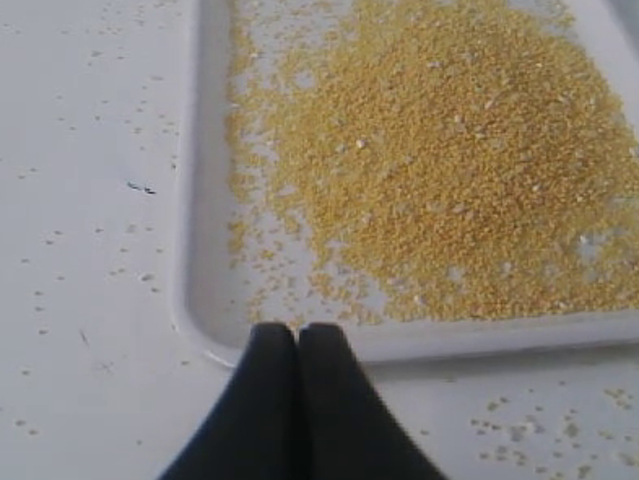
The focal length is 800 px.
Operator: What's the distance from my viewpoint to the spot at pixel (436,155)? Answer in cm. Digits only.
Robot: 32.1
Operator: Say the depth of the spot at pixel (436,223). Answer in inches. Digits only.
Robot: 11.8
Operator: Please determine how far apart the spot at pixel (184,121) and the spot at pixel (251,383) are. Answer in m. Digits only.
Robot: 0.254
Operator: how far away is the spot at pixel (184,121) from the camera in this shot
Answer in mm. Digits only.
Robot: 337
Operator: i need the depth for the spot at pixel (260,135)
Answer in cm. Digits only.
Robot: 33.6
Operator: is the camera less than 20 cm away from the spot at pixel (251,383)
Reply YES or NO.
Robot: YES
